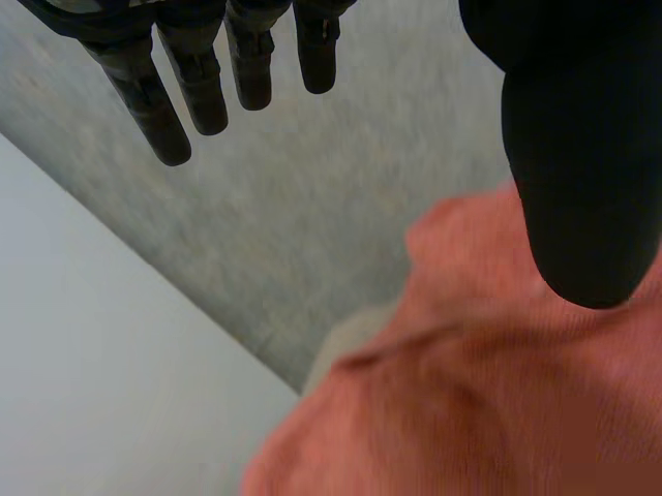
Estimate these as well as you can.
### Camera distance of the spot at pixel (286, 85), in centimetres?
47.2 centimetres

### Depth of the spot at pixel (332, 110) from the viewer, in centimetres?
47.8 centimetres

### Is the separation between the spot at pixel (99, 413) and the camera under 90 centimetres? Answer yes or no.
Yes

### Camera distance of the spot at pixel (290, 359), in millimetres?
525 millimetres

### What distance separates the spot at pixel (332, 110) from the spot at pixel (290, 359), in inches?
12.4 inches

